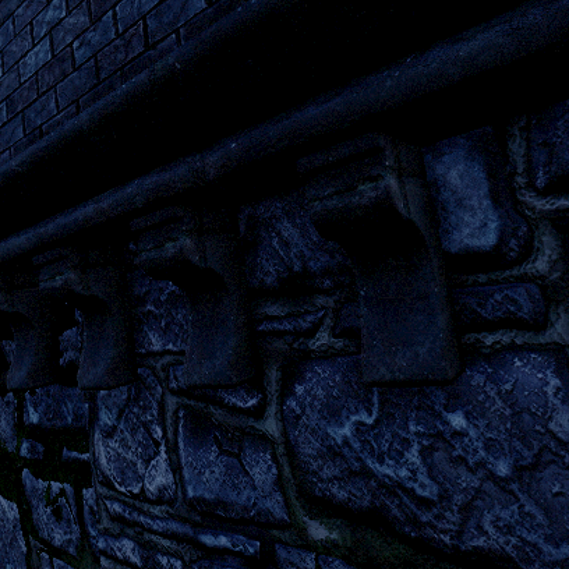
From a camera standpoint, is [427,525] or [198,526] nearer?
[427,525]

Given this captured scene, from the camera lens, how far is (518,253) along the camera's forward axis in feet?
4.76

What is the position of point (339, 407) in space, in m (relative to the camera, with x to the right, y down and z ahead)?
(0.25, 0.51, 1.98)

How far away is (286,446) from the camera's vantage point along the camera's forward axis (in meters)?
2.20

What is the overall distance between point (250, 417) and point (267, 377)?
0.79ft

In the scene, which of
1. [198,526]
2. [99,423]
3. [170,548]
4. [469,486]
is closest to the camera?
[469,486]

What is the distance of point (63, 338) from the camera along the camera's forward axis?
344cm

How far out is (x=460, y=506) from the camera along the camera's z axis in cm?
170

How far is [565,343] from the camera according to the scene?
140 cm

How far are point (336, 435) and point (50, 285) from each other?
1.83m

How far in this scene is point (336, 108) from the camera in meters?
1.33

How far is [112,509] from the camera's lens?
318cm

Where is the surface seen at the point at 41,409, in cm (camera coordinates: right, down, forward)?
(-182, 90, 372)

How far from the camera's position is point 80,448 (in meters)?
3.38

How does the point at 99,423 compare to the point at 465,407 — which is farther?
the point at 99,423

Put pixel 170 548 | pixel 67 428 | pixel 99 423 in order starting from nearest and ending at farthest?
pixel 170 548 < pixel 99 423 < pixel 67 428

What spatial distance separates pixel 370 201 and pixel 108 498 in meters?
2.80

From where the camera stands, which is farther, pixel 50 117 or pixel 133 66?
pixel 50 117

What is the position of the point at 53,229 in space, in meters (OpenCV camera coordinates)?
(-1.24, -0.32, 2.51)

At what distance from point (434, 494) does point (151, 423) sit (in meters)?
1.72

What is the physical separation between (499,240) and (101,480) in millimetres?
2955

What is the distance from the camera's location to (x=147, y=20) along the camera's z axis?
177 cm

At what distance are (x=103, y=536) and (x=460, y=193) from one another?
3137mm
